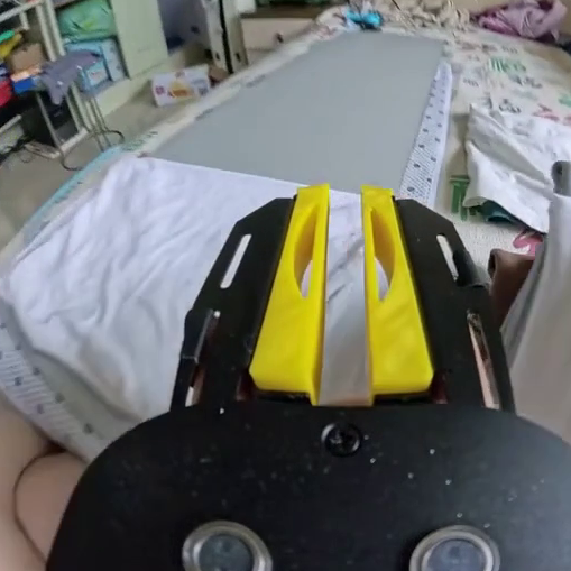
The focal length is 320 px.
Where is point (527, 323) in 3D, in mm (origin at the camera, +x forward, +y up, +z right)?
(169, -34, 152)

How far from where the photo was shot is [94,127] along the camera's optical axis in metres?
1.773

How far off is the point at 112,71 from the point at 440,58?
7.227 feet

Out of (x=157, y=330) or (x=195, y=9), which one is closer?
(x=157, y=330)

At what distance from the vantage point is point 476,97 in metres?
0.593

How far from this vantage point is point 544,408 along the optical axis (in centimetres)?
14.1

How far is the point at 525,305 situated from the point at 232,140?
1.788 feet

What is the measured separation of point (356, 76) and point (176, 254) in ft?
2.208

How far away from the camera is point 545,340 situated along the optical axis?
15.5cm

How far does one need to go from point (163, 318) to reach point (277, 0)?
2062 millimetres

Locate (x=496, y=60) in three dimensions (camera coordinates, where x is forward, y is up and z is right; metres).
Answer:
(0.761, 0.779, 0.746)

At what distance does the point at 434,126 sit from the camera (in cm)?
51.6

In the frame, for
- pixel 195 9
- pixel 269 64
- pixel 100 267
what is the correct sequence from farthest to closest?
pixel 195 9 > pixel 269 64 > pixel 100 267

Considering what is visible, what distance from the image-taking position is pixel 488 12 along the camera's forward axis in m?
1.038

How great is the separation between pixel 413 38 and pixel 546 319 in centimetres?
130.8

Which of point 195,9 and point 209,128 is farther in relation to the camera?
point 195,9

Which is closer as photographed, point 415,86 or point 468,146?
point 468,146

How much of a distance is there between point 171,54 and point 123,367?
2678 mm

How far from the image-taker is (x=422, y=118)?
0.537m

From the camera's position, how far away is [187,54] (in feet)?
7.108

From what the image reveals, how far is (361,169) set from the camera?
457 millimetres

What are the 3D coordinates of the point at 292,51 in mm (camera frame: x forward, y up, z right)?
(910, 806, -8)

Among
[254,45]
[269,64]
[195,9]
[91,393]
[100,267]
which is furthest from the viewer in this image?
[195,9]
